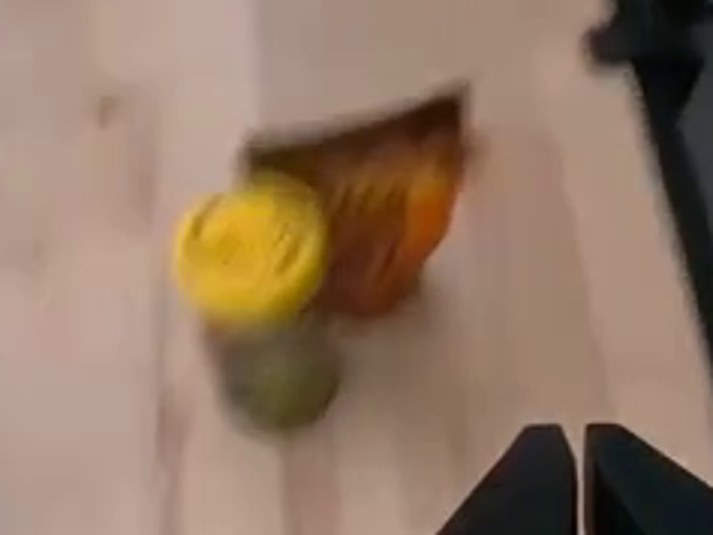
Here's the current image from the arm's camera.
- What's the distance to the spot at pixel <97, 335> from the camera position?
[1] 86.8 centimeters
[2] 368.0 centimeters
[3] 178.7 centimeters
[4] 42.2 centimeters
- 4
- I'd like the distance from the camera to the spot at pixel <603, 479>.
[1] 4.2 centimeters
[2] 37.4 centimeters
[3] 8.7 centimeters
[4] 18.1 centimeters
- 3
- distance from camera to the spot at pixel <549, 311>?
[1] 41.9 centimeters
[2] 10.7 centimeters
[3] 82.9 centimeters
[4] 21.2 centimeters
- 1
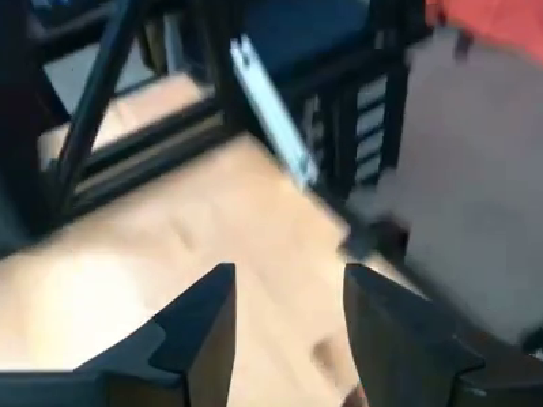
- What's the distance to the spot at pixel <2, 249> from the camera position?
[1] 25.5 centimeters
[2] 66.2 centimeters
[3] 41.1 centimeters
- 3
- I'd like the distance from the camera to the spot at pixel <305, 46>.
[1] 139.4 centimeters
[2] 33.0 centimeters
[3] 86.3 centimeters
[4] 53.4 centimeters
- 4
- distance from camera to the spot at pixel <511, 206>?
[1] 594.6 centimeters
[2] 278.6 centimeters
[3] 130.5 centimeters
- 3
